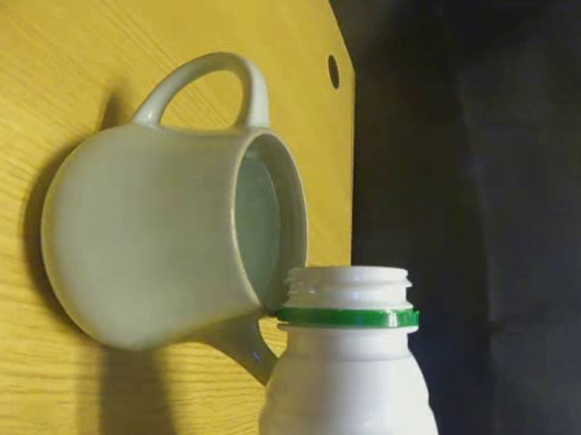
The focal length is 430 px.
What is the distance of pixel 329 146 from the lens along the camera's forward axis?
593 millimetres

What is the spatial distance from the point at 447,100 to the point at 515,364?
531mm

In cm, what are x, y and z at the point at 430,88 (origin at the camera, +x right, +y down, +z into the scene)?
(25.5, -29.3, 73.5)

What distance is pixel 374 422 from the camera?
0.09 meters

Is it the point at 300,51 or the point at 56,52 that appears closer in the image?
the point at 56,52

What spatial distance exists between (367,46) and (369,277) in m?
0.91

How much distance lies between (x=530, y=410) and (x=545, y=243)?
261mm

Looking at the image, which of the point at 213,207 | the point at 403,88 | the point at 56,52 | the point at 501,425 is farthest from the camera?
the point at 403,88

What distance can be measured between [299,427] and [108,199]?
86 mm

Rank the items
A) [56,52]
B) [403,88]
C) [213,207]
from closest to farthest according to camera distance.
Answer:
1. [213,207]
2. [56,52]
3. [403,88]

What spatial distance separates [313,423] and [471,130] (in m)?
0.67

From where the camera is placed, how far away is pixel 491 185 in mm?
577

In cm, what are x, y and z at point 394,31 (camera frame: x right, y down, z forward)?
(21.6, -50.2, 85.5)

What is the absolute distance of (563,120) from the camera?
599mm

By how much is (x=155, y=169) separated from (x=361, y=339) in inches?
2.90

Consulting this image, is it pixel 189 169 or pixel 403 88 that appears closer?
pixel 189 169

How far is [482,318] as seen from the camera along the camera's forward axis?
0.48 m

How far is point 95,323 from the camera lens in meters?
0.11

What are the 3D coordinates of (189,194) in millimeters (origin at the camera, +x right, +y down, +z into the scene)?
(-25, -7, 99)

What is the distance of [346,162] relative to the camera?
67.4 cm

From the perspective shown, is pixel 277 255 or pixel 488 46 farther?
pixel 488 46

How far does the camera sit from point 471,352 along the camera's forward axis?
467 mm

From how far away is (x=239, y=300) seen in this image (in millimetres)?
101
